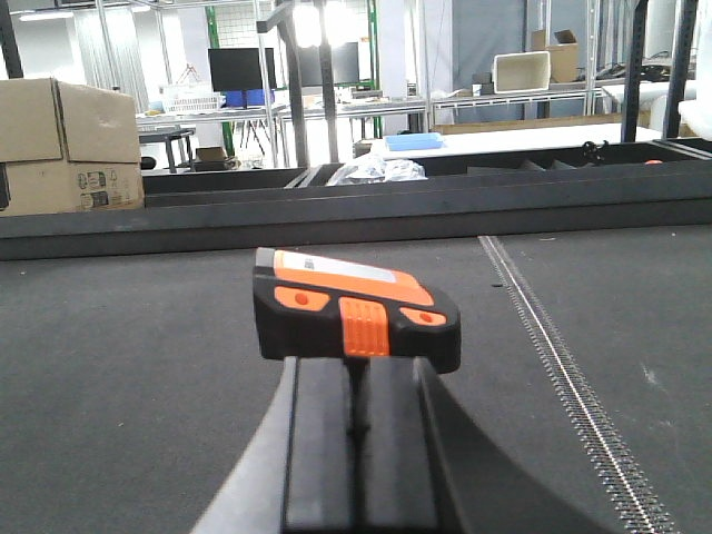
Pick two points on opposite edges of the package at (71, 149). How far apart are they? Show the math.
Actual span: about 21.2 cm
Endpoints: (71, 85), (71, 210)
Span in pixels = 210 - 85 = 125 px
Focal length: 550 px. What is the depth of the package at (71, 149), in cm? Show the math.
Depth = focal length * actual span / span in pixels = 550 * 21.2 / 125 = 93.3 cm
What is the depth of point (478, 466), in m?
0.079
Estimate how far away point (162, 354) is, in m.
0.580
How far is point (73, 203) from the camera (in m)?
0.948
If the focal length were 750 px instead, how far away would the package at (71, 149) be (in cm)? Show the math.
Depth = focal length * actual span / span in pixels = 750 * 21.2 / 125 = 127.2 cm
